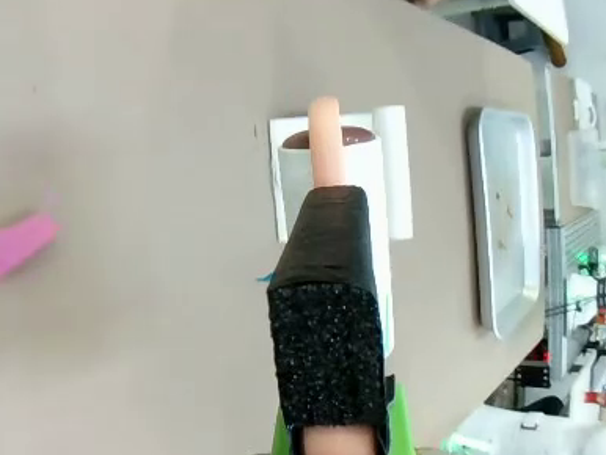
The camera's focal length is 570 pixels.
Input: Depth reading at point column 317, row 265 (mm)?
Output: 104 mm
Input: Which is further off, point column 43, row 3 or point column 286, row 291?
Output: Point column 43, row 3
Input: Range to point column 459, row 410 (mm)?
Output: 791 mm
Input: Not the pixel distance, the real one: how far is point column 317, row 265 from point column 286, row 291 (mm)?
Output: 10 mm
